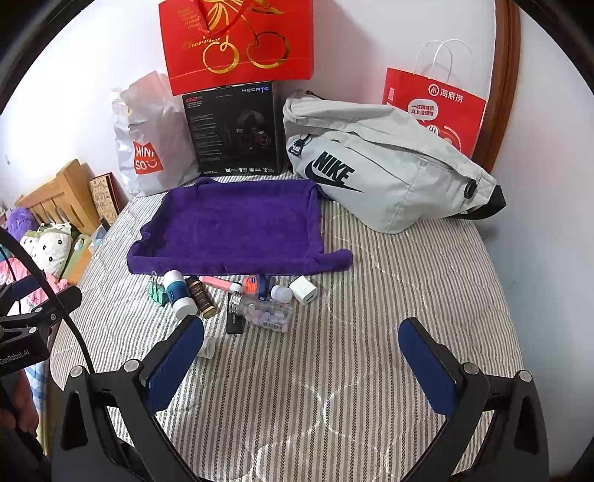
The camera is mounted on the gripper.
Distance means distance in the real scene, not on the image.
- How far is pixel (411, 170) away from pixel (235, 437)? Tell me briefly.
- Around 42.9 centimeters.
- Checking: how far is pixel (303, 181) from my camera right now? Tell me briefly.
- Close to 44.4 centimeters.
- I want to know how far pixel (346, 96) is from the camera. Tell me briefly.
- About 44.2 centimeters from the camera.
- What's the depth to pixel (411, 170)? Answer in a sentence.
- It's 29.8 centimeters away.
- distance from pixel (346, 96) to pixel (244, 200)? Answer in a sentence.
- It's about 34.7 centimeters.
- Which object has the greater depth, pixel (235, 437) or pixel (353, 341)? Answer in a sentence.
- Pixel (353, 341) is further.
